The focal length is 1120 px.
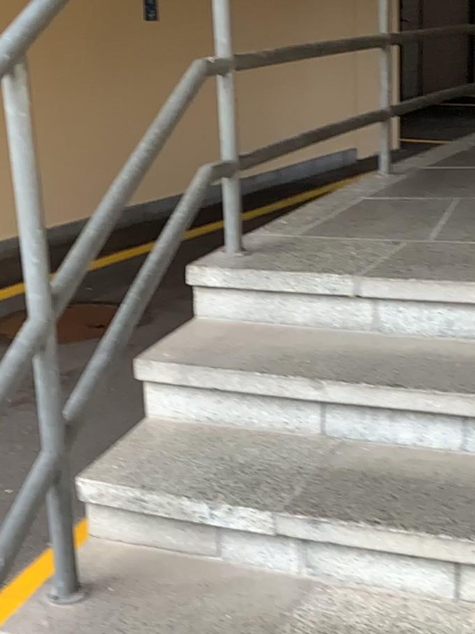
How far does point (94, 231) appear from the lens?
208 cm

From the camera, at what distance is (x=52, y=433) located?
6.44ft

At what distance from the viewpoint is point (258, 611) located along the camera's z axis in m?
1.97

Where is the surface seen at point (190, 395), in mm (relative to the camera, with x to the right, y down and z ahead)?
(-104, 172, 2445)

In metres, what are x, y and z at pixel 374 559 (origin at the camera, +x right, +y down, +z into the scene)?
(0.25, 0.44, 2.03)

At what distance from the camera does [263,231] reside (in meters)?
2.96

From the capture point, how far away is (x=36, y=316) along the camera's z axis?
6.49 ft

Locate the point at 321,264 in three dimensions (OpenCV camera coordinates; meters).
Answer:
(0.20, -0.13, 2.65)

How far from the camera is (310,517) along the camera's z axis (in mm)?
2047

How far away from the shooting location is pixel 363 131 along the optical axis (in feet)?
12.3

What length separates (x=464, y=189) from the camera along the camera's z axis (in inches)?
146

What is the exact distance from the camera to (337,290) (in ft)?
8.43
